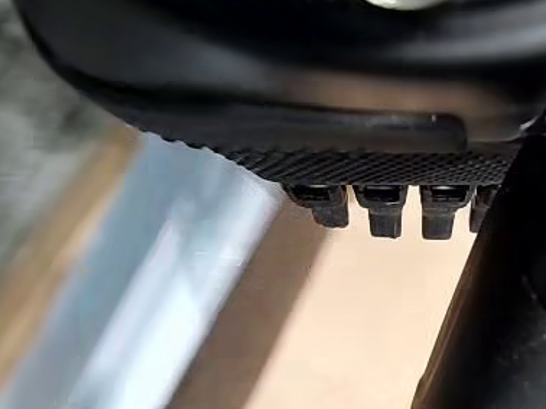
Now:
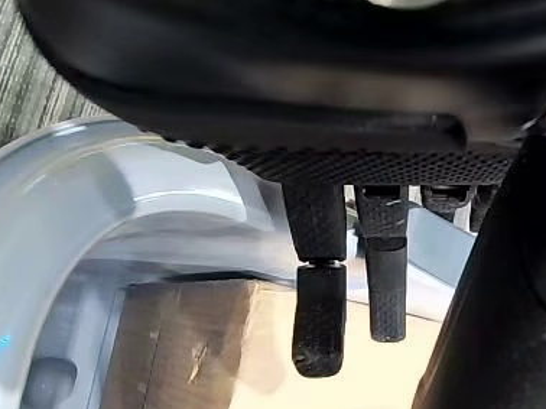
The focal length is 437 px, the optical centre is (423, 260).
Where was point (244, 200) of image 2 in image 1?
hidden
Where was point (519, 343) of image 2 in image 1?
on the gripper
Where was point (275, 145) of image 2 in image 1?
on the gripper
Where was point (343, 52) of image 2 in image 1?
on the gripper
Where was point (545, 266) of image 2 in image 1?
on the gripper
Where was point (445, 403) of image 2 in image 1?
on the gripper
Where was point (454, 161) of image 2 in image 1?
on the gripper
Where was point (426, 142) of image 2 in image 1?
on the gripper
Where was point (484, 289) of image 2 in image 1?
on the gripper
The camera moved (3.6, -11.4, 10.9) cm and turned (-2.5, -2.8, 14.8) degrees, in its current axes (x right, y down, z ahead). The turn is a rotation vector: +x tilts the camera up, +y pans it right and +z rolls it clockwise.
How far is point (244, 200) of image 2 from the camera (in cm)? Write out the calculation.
Same point in image 1: hidden, so can't triangulate
Estimated depth ≈ 14.7 cm
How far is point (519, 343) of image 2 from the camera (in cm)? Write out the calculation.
Same point in image 1: it moves with the camera, so can't triangulate
Estimated depth ≈ 6.5 cm
